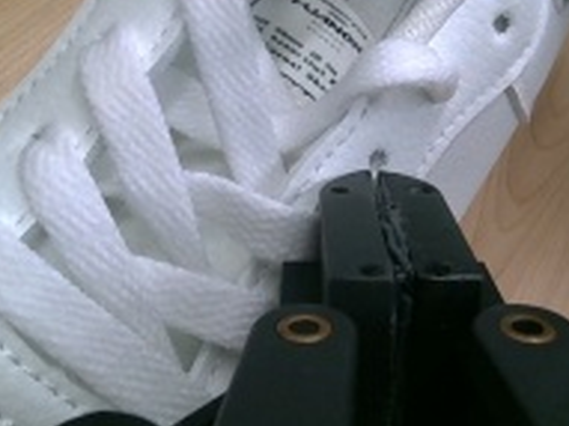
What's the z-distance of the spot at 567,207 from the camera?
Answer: 23.1 cm
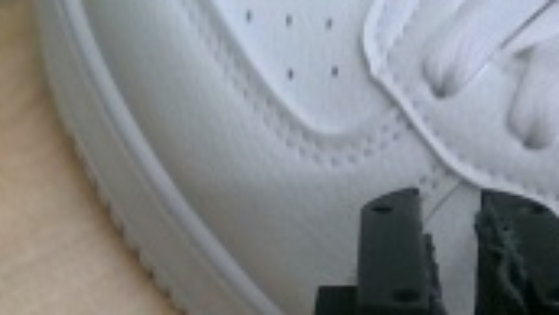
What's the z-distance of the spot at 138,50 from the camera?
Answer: 13.1 cm
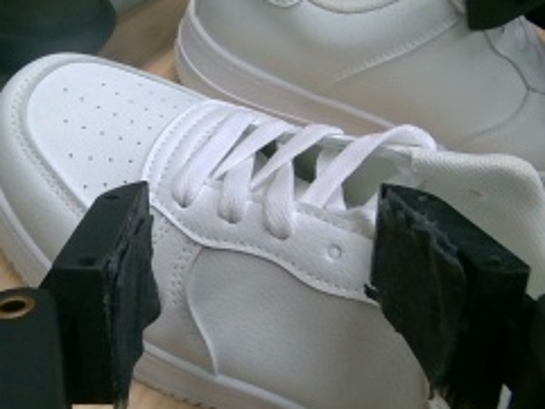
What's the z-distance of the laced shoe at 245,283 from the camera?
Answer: 14.9 cm
